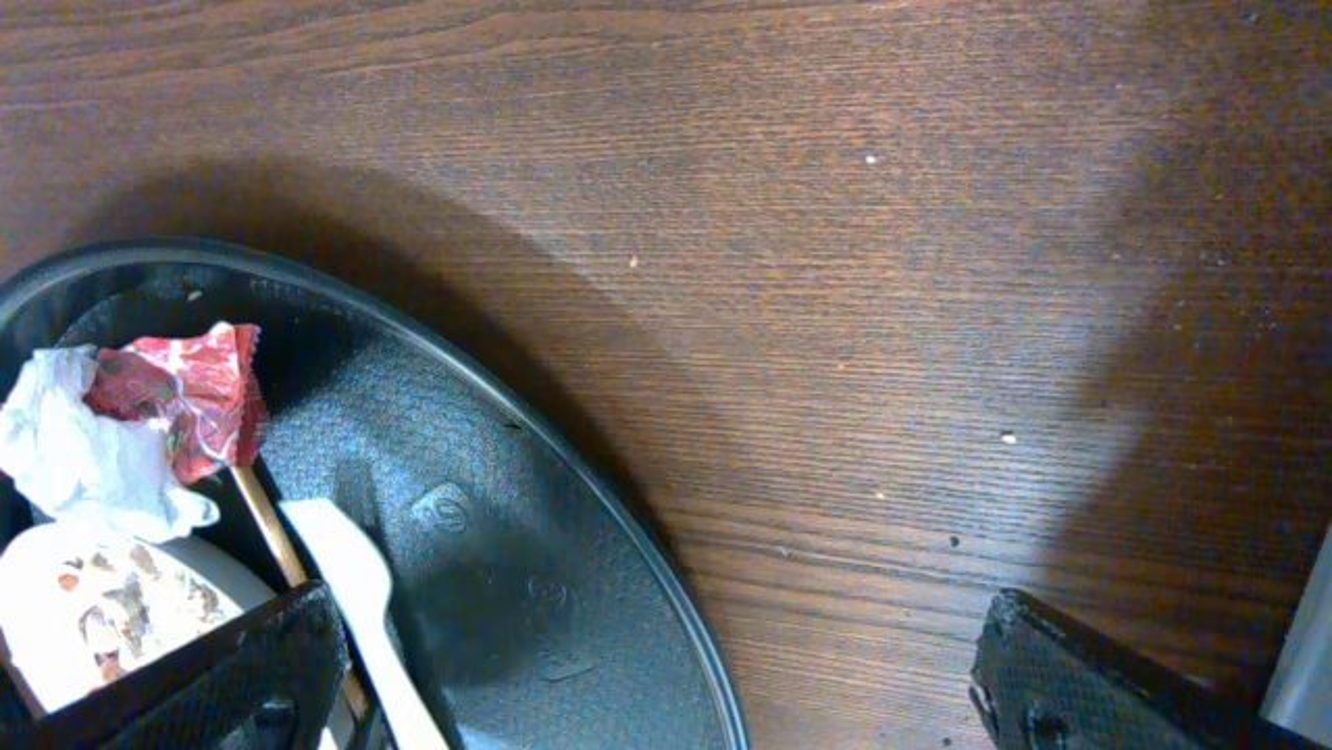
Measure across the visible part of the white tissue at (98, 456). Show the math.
True size ≈ 4.6 cm
Edge pixels: (38, 506), (140, 423)
Apparent size = √((140 - 38)² + (506 - 423)²) = 132 px
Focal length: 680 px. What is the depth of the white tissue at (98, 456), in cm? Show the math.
Distance from the camera = focal length × true size / apparent size = 680 × 4.6 / 132 = 23.7 cm
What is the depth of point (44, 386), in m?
0.237
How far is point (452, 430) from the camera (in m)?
0.221
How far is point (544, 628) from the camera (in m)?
0.240
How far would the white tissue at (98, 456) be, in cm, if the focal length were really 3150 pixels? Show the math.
Distance from the camera = focal length × true size / apparent size = 3150 × 4.6 / 132 = 109.8 cm
